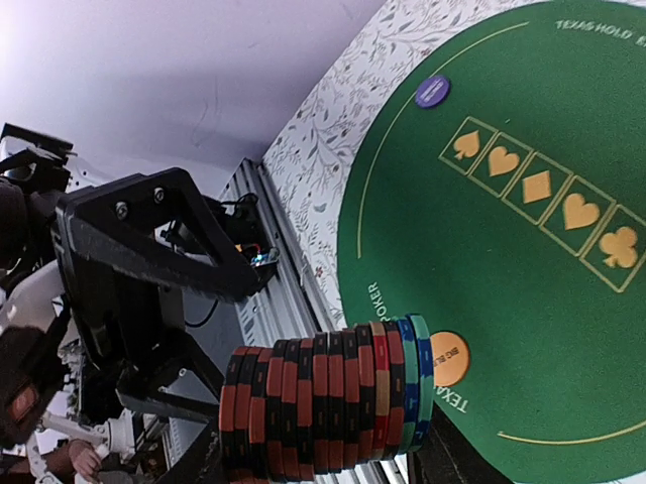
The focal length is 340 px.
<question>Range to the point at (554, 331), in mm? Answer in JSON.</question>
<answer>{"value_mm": 214}</answer>
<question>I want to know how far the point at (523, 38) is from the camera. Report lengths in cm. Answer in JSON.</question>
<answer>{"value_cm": 29.0}</answer>
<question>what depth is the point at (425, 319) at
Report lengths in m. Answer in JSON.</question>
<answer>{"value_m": 0.303}</answer>
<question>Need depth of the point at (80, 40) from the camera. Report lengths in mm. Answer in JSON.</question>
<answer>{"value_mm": 424}</answer>
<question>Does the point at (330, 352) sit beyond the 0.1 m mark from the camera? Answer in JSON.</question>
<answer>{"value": false}</answer>
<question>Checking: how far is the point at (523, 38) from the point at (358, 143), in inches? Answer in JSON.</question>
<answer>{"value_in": 9.9}</answer>
